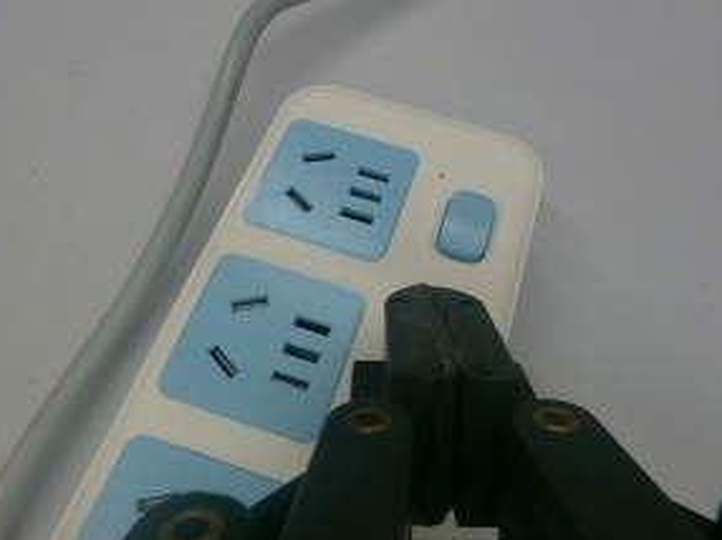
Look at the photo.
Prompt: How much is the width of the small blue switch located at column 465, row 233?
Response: Probably around 1.1 cm.

